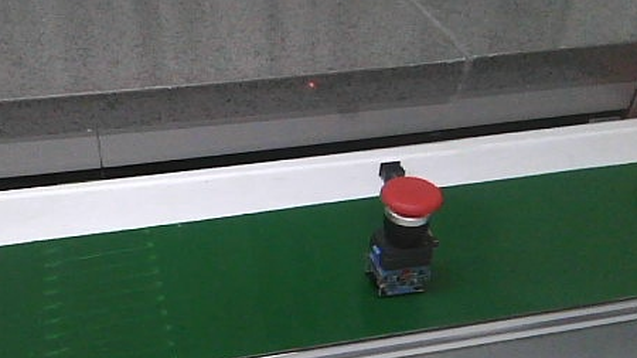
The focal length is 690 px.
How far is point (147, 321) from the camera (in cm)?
45.4
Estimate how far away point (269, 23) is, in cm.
75.4
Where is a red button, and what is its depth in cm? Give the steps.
Pixel: (411, 195)
Opposite edges: (381, 196), (442, 196)
Size in pixels = 442 - 381 = 61 px
Actual size ≈ 3.6 cm
Distance from the camera = focal length × actual size / size in pixels = 690 × 3.6 / 61 = 40.7 cm
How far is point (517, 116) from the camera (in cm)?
75.1
